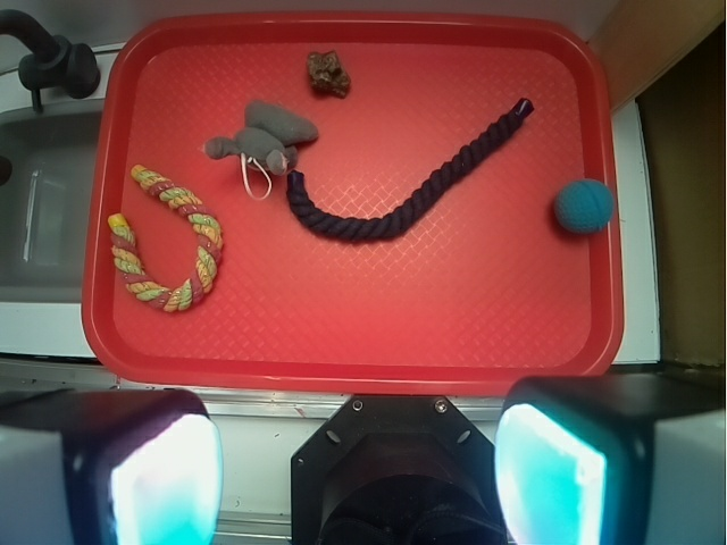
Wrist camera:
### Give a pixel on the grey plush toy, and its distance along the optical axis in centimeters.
265,134, 26 cm

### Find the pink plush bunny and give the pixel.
I can't find the pink plush bunny in this picture.

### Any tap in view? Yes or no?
Yes

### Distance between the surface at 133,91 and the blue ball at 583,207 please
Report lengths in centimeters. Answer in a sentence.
My estimate is 36 cm.

